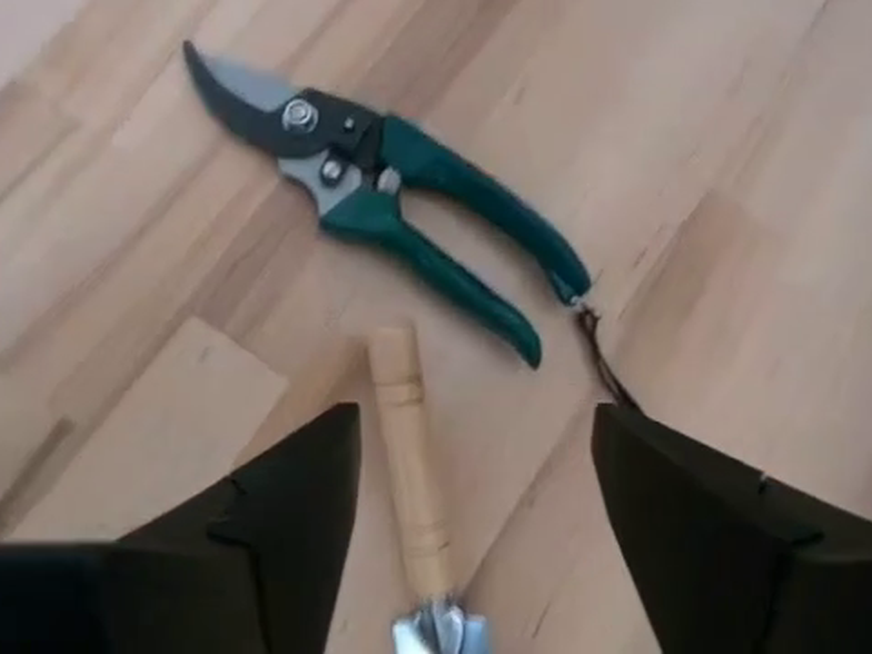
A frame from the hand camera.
In order to align with the wooden-handled trowel at (409,462), should the arm translate left or right?
left
Please estimate the fingertips' distance from the dark-handled pruning shears at (389,189). [millimetres]
123
how far up or down should you move the gripper, in its own frame, to line up on the wooden-handled trowel at (409,462), in millimetres?
down by 50
Suppose you drive the end effector forward by 40mm. Would you still come up short of the wooden-handled trowel at (409,462)?
Yep.
